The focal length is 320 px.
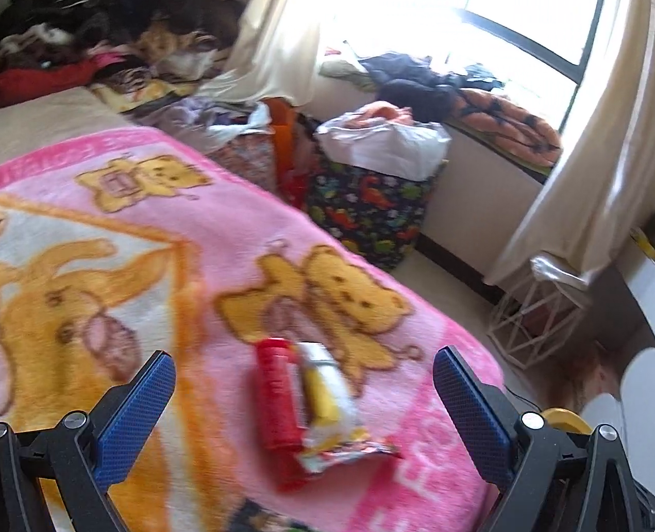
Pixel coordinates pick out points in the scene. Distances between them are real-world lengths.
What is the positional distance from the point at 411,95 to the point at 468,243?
739 millimetres

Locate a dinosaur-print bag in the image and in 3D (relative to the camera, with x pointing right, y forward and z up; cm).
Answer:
[368, 198], at (15.0, 113.5, 24.4)

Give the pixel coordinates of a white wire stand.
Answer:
(538,312)

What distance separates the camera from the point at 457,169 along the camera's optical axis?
4.350 feet

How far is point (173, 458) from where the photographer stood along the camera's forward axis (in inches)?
6.48

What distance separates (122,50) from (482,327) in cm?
205.5

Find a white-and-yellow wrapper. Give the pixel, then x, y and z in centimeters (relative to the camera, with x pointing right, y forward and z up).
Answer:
(326,399), at (0.1, 22.2, -9.9)

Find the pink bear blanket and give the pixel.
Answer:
(43, 229)

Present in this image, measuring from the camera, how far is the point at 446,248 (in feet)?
4.924

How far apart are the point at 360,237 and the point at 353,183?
0.223m

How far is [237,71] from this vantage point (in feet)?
4.409

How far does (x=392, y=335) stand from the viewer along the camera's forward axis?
0.348 meters

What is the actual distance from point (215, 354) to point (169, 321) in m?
0.049

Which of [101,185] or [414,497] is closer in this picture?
[414,497]

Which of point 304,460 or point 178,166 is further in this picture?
point 178,166

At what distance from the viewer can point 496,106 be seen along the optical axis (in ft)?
3.803

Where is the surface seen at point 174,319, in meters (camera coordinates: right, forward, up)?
(-0.132, 0.250, -0.047)

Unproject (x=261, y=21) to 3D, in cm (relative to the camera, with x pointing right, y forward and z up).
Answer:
(-30.2, 123.3, 124.4)

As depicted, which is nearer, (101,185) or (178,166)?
(101,185)

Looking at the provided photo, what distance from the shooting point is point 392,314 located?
14.61 inches

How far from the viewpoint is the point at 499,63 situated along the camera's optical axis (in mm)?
1510

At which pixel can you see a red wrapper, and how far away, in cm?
[278,399], 21.4 cm
